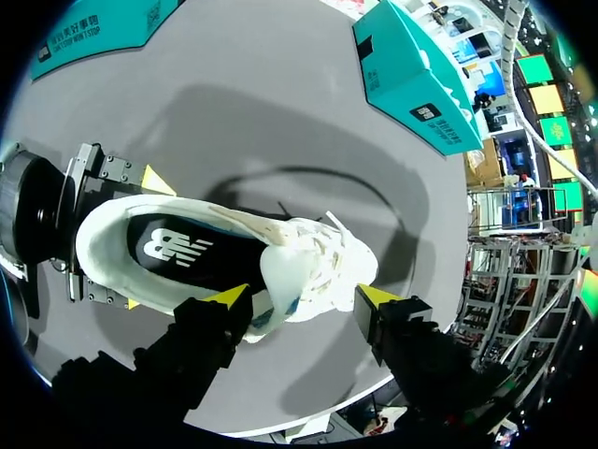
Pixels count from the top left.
Where along the depth axis is the surface at (x=179, y=191), counting from the camera in inches? Digits only.
=> 7.0
Where along the depth axis is the dark insole at (x=201, y=257), counting from the camera in inches? Digits only.
=> 6.0
Where along the depth axis is the surface at (x=280, y=344), counting from the camera in inches? Digits only.
=> 8.8
Where along the depth axis is the surface at (x=286, y=189), counting from the camera in inches? Digits only.
=> 9.2
Where along the depth axis is the surface at (x=230, y=144), counting from the camera in inches? Digits only.
=> 8.0
Where along the depth axis is the surface at (x=350, y=369), counting from the camera in inches? Digits only.
=> 11.0
If I'm looking through this camera, how far away is the surface at (x=354, y=369) in inches? Digits only.
=> 11.2
